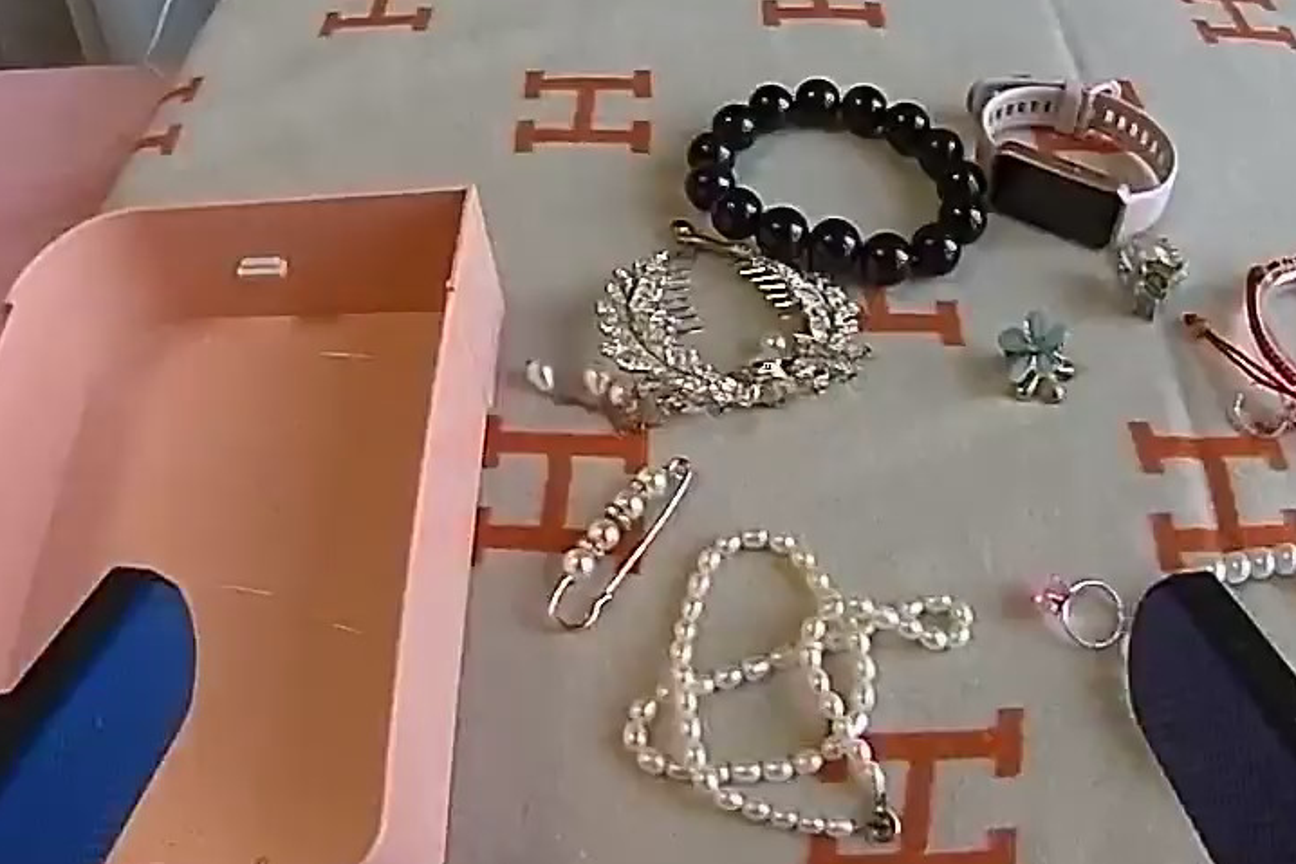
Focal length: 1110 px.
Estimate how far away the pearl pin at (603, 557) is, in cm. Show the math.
Physical size ≈ 5.2 cm
Edges: (554, 623), (678, 459)
Size in pixels = √((678 - 554)² + (623 - 459)²) = 206 px
Depth = focal length · physical size / size in pixels = 1110 · 5.2 / 206 = 28.0 cm
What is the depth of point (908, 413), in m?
0.285
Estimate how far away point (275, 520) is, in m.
0.272
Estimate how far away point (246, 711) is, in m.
0.236
